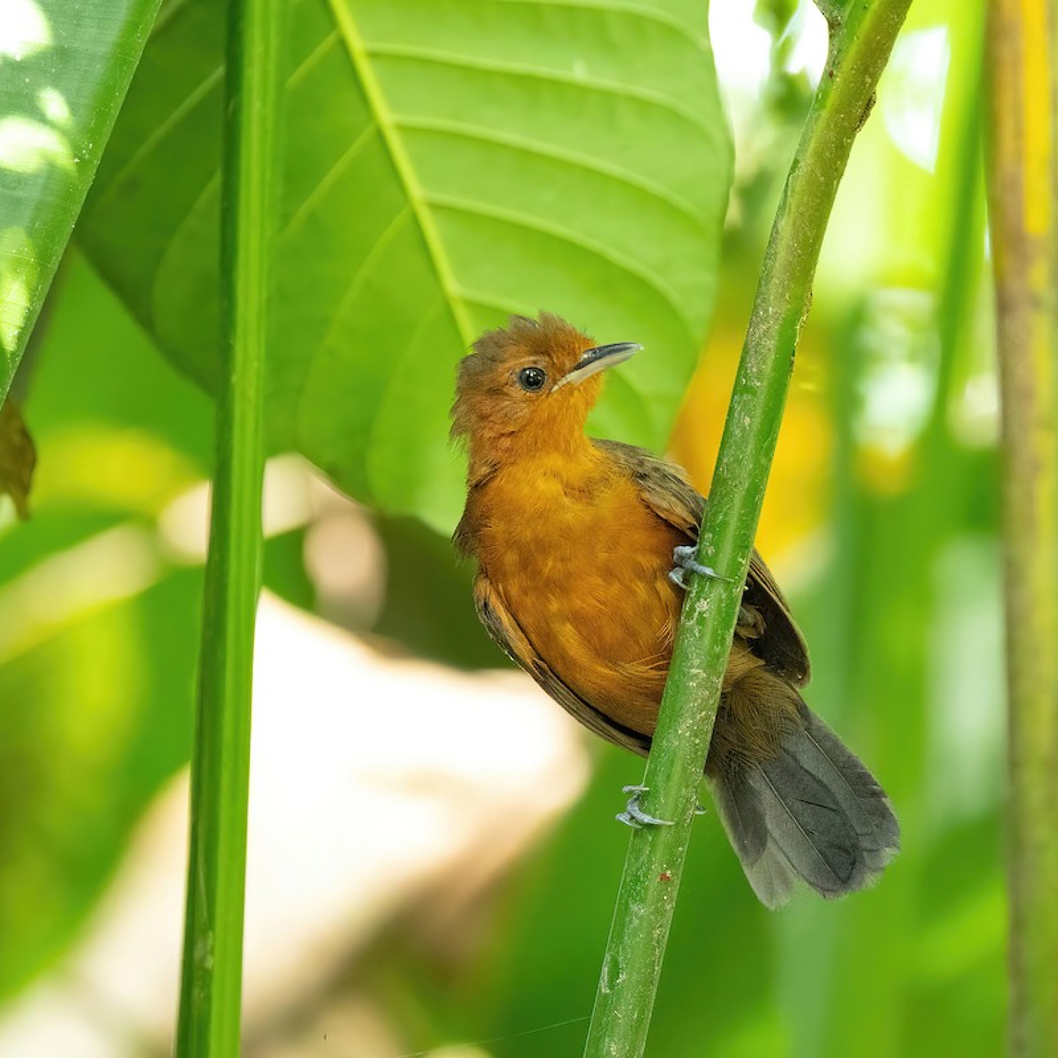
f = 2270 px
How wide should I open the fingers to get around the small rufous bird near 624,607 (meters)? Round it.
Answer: 0.05 meters.
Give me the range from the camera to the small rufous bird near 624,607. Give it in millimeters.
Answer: 467 millimeters.
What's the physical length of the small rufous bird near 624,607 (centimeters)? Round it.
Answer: 13 centimeters.
